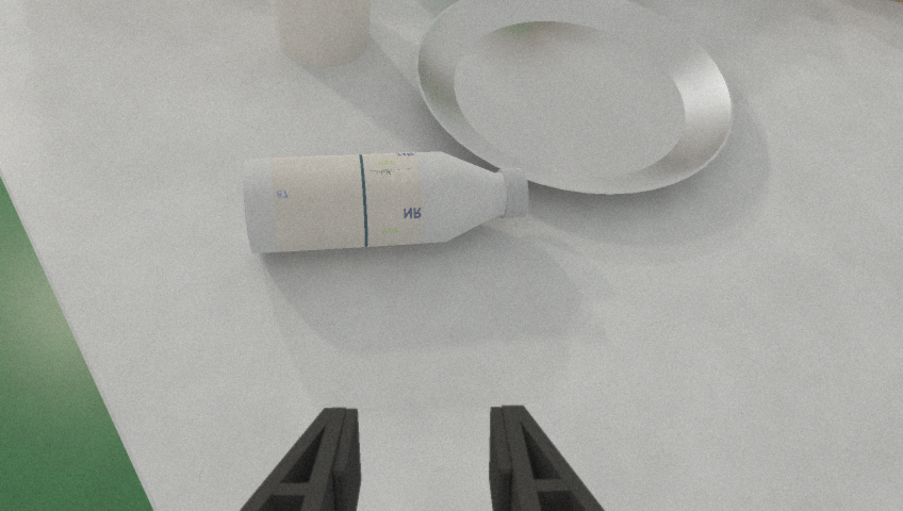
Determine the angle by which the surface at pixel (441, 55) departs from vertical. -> 60°.
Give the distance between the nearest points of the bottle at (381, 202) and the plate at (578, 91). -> 0.3 inches.
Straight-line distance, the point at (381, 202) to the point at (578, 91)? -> 8.5 inches.
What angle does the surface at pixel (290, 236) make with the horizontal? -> 82°.
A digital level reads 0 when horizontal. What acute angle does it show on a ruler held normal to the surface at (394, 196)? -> 53°.
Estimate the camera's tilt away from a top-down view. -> 37°.
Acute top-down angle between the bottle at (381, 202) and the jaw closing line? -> 7°.
